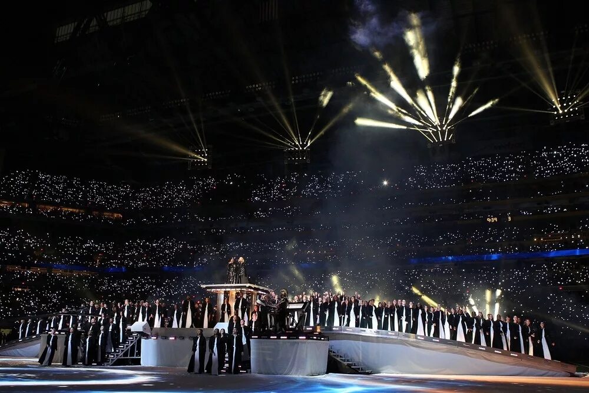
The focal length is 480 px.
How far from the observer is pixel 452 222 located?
76.2ft

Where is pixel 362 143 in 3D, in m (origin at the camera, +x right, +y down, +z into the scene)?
(3.45, -2.67, 24.34)

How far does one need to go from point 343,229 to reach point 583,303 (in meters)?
11.0

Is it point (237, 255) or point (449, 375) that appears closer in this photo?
point (449, 375)

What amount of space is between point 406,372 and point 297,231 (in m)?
14.5

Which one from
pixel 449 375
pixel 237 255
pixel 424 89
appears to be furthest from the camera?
pixel 237 255

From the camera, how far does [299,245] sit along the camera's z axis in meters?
25.9

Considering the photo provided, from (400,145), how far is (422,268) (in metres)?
6.22

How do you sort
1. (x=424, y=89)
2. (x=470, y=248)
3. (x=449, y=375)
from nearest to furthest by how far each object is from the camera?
1. (x=449, y=375)
2. (x=424, y=89)
3. (x=470, y=248)

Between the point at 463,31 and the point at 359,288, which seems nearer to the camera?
the point at 463,31

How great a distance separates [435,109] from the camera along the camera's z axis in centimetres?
1795

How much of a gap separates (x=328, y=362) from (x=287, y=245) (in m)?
14.1

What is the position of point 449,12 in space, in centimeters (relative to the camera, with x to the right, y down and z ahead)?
(402, -477, 1243)

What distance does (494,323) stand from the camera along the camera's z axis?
14797 millimetres

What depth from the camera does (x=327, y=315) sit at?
16.0 m

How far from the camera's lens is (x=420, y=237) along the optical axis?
2355 centimetres

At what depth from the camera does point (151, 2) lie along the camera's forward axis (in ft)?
42.2

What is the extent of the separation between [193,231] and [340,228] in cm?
897

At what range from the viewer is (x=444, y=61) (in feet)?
48.0

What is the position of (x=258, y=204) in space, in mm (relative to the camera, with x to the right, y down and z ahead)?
(-2063, 453, 27344)

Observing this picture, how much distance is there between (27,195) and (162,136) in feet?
33.5

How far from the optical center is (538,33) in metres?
12.8

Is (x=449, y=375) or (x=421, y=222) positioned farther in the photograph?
(x=421, y=222)
